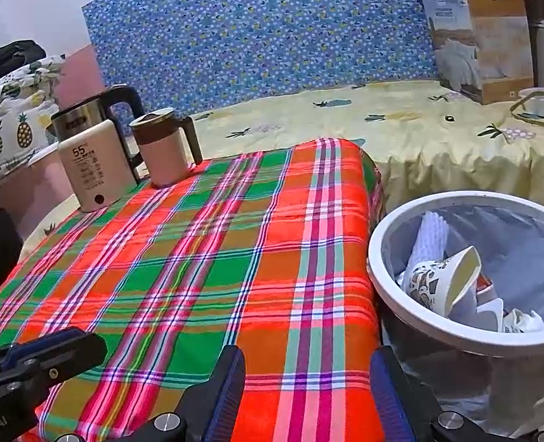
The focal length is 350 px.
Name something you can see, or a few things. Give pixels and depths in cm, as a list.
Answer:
- white-rimmed trash bin [481,347]: 19.0 cm
- plaid tablecloth [229,263]: 35.2 cm

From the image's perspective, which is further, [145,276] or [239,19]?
[239,19]

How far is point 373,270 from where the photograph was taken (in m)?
0.283

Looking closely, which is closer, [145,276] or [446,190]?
[145,276]

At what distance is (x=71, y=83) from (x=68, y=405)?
1623 mm

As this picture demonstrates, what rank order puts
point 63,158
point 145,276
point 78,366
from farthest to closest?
point 63,158 > point 145,276 > point 78,366

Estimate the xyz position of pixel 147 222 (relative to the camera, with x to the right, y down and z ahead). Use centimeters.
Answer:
(-18.8, -0.2, 49.9)

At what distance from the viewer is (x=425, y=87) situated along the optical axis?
1373 millimetres

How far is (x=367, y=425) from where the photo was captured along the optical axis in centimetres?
17.3

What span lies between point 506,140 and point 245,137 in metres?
0.776

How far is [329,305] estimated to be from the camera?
0.265 m

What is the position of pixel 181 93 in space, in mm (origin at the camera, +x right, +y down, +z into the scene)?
(-452, -642, 1603)

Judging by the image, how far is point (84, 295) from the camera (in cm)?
36.4

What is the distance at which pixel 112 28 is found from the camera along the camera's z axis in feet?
4.702

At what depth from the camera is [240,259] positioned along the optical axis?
1.160 ft

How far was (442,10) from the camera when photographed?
1.109m

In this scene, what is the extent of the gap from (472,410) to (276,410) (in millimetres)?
162

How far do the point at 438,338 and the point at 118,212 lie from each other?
0.538 m
